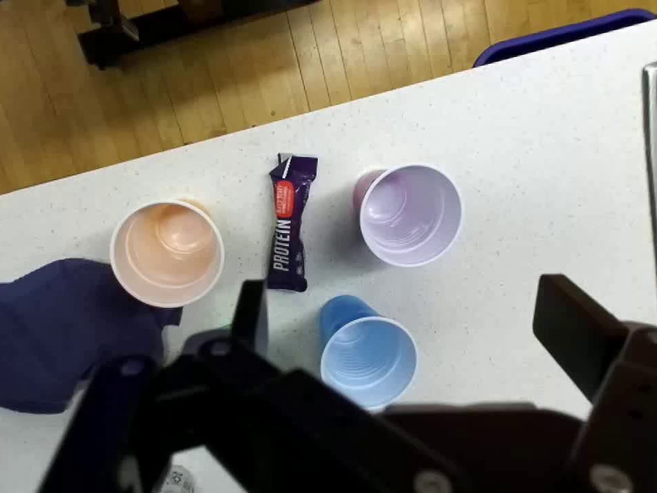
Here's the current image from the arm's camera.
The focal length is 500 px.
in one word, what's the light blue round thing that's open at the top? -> cup
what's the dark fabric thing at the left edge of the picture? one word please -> cloth
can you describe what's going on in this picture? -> it's a top-down view of a speckled white table with three plastic cups in orange, purple and blue, plus a wrapped protein bar and a dark cloth on the left. black gripper parts show along the bottom and right, and there's a wooden floor past the table's edge.
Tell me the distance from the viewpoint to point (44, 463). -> 21.8 inches.
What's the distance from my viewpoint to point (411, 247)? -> 19.2 inches.
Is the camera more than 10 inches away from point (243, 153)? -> Yep.
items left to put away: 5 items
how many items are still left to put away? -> there are 5 items left to put away.
